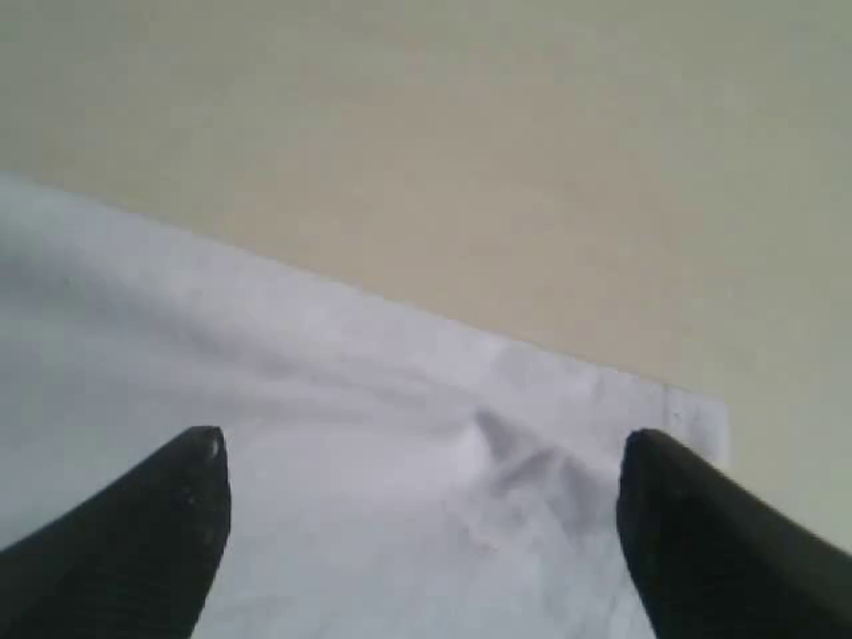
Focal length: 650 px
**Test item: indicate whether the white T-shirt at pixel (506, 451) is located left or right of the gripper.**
Right.

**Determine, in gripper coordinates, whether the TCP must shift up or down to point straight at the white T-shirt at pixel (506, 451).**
Down.

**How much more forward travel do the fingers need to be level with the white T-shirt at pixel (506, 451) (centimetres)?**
Around 8.7 cm.

